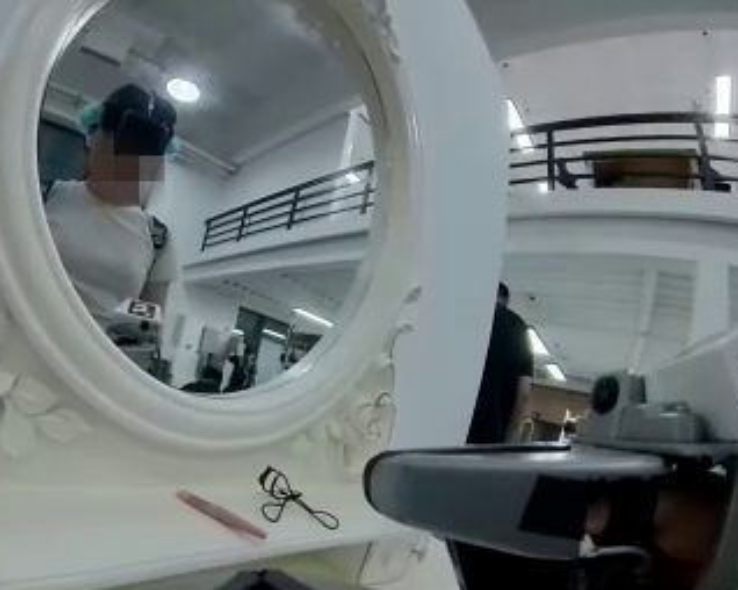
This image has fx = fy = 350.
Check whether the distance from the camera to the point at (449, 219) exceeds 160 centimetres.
no
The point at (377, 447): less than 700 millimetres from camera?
yes
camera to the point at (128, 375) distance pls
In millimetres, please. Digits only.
227
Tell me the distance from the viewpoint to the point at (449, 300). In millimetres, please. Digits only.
729
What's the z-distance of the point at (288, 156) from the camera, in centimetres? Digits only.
533.4
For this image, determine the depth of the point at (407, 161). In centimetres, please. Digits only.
57.1
